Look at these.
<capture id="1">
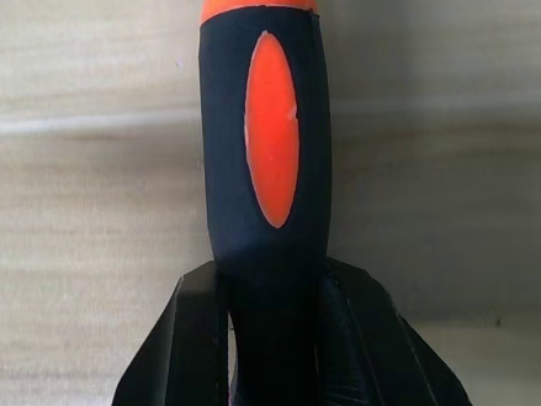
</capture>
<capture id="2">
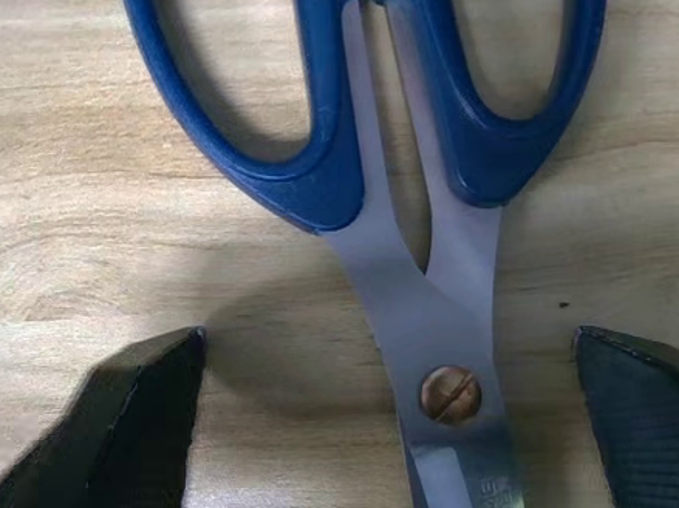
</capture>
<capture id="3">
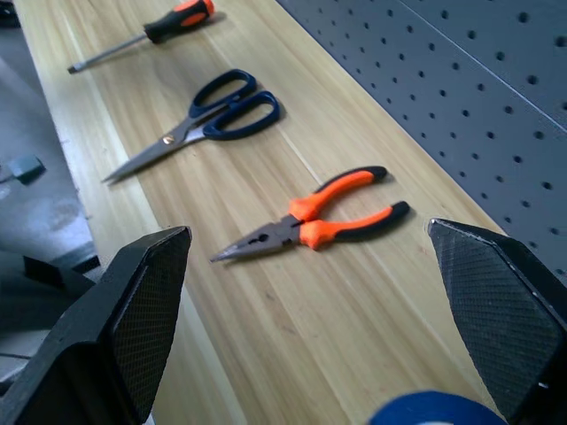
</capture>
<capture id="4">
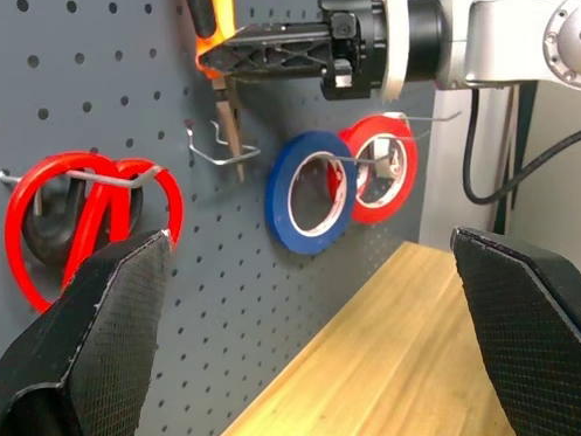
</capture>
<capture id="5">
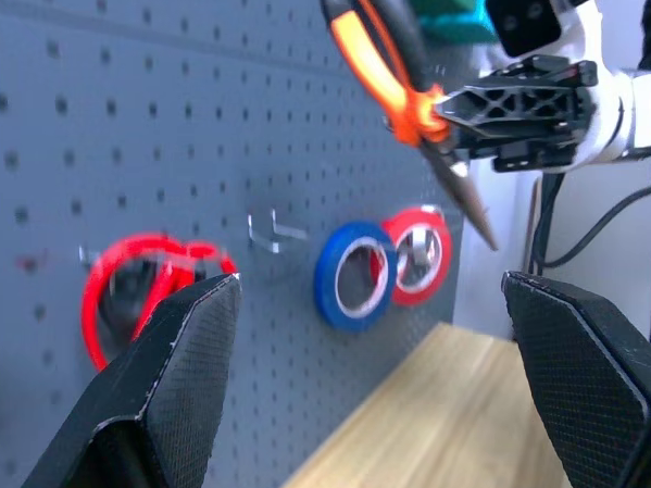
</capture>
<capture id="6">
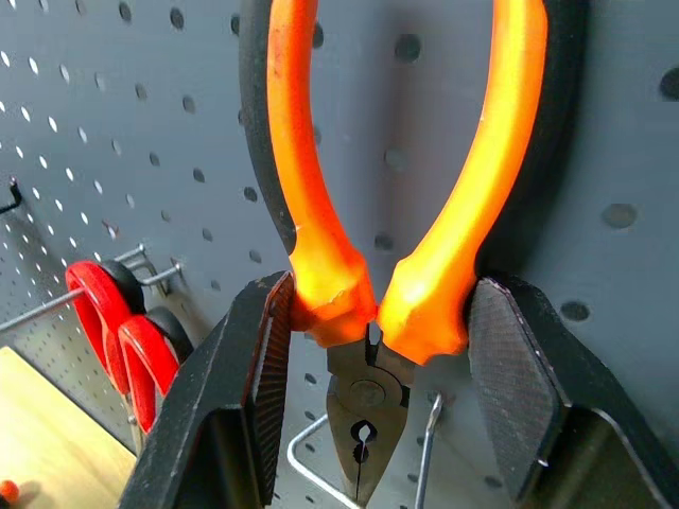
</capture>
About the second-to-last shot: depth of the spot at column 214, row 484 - 33.2 cm.
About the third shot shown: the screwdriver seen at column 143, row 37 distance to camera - 41.6 cm.
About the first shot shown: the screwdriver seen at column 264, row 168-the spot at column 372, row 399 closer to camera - The spot at column 372, row 399.
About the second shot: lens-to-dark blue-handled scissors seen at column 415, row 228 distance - 10.4 cm.
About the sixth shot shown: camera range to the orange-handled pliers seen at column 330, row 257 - 8.6 cm.
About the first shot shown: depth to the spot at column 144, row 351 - 6.8 cm.
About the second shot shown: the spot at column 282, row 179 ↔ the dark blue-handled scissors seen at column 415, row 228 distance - 2.4 cm.
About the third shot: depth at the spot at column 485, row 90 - 23.0 cm.
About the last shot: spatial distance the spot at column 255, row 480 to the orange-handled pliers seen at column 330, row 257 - 4.2 cm.
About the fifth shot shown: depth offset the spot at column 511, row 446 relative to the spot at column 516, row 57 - 21.6 cm.
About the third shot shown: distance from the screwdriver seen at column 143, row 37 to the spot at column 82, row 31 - 8.7 cm.
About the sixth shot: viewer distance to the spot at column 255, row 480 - 6.7 cm.
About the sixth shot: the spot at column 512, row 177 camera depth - 7.5 cm.
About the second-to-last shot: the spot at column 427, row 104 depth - 19.8 cm.
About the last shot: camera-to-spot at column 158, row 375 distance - 15.8 cm.
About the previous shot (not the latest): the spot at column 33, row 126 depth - 20.9 cm.
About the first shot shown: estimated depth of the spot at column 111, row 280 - 11.1 cm.
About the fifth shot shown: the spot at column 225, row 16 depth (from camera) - 28.7 cm.
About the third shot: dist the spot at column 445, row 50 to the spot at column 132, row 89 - 30.7 cm.
